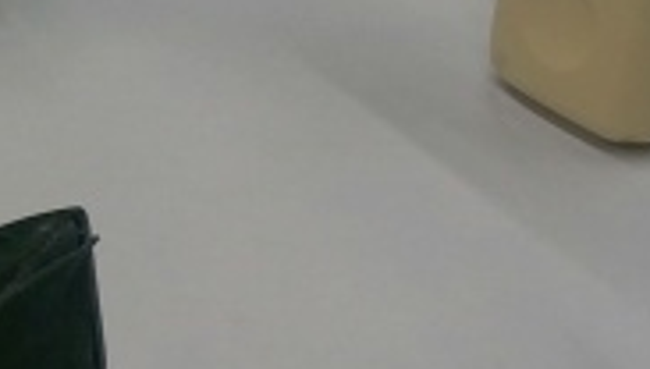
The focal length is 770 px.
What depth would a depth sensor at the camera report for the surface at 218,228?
Approximately 241 mm
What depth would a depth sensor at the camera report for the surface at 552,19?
Approximately 257 mm
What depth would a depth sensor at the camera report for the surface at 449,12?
Approximately 357 mm
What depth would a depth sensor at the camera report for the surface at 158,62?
Approximately 325 mm
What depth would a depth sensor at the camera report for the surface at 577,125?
Approximately 279 mm
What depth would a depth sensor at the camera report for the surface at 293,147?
Approximately 274 mm
